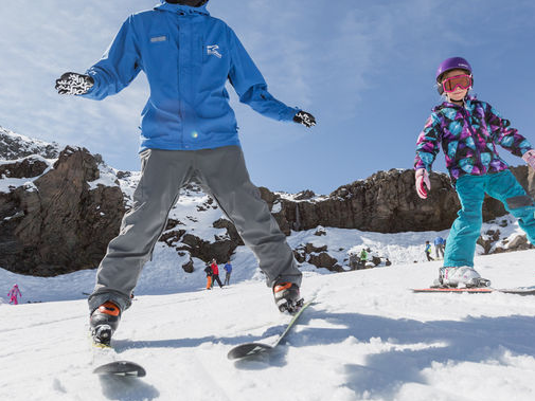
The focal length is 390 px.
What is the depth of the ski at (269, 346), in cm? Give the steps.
Edge pixels: (227, 355), (314, 300)
Real size: about 38.9 cm
Size in pixels = sqrt((314 - 227)^2 + (355 - 300)^2) = 103 px
Distance from the camera = focal length * real size / size in pixels = 390 * 38.9 / 103 = 147.3 cm
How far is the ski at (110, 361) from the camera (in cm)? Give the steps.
Edge pixels: (93, 370), (146, 370)
Real size: about 17.8 cm
Size in pixels = 146 - 93 = 53 px
Distance from the camera = focal length * real size / size in pixels = 390 * 17.8 / 53 = 131.0 cm
